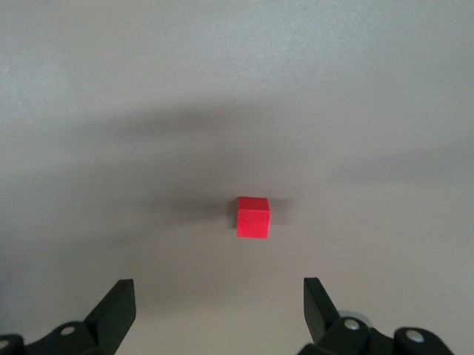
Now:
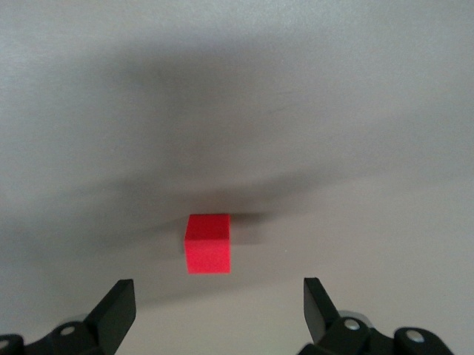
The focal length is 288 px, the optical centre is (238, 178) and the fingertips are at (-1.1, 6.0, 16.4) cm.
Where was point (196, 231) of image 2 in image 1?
[245, 204]
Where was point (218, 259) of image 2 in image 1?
[260, 226]
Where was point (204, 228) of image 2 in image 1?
[250, 203]
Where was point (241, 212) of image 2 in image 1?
[276, 198]
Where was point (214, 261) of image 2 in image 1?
[257, 228]
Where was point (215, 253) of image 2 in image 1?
[258, 221]
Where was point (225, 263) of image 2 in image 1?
[265, 230]
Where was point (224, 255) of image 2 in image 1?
[265, 223]
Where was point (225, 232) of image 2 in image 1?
[266, 207]
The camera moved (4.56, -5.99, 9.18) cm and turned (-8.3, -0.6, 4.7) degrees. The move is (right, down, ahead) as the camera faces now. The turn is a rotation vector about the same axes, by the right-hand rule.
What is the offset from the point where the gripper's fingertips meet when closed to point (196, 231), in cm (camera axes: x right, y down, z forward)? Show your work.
In image 1: (245, 204)
Lens distortion: small
With the camera's turn undone = (245, 204) rotated by (8.3, 0.6, -4.7) degrees = (248, 161)
Shift in y = 161 - 231 = -70 px
Pixels from centre = 161 - 178 = -17 px
Depth = (focal length · move down - pixels from centre · move ahead) / shift = (288 · (-5.99) - (-17) · 9.18) / (-70) = (-1725.12 - (-156.06)) / (-70) = -1569.06 / (-70) = 22.4 cm
Right of the camera = (x - centre x) · depth / focal length = (196 - 238) · 22.4 / 288 = -3.3 cm
Down from the camera = (y - centre y) · depth / focal length = (231 - 178) · 22.4 / 288 = 4.1 cm
From the fingertips = (right, down, depth) - fingertips = (-3.3, 4.1, 22.4) - (-1.1, 6.0, 16.4) = (-2.2, -1.9, 6.0) cm
Between the fingers? no
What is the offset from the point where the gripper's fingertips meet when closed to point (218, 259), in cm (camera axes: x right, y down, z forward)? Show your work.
In image 1: (260, 226)
Lens distortion: small
With the camera's turn undone = (260, 226) rotated by (8.3, 0.6, -4.7) degrees = (265, 182)
Shift in y = 182 - 259 = -77 px
Pixels from centre = 182 - 178 = 4 px
Depth = (focal length · move down - pixels from centre · move ahead) / shift = (288 · (-5.99) - 4 · 9.18) / (-77) = (-1725.12 - 36.72) / (-77) = -1761.84 / (-77) = 22.9 cm
Right of the camera = (x - centre x) · depth / focal length = (218 - 238) · 22.9 / 288 = -1.6 cm
Down from the camera = (y - centre y) · depth / focal length = (259 - 178) · 22.9 / 288 = 6.4 cm
From the fingertips = (right, down, depth) - fingertips = (-1.6, 6.4, 22.9) - (-1.1, 6.0, 16.4) = (-0.5, 0.4, 6.5) cm
Between the fingers? no
